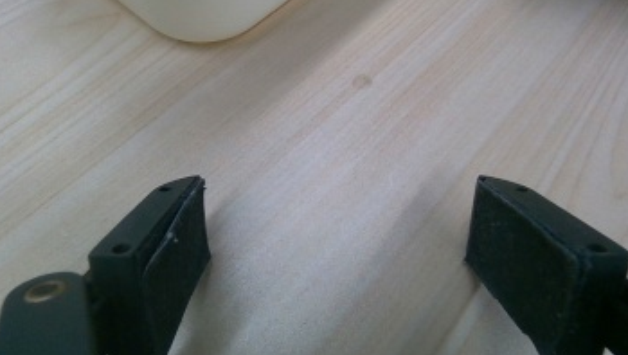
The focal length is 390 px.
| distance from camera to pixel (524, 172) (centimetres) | 12 |
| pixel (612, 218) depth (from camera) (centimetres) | 11 |
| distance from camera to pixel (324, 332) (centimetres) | 10 |
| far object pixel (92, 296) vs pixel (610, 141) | pixel (610, 141) |
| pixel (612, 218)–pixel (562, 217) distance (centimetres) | 6 |
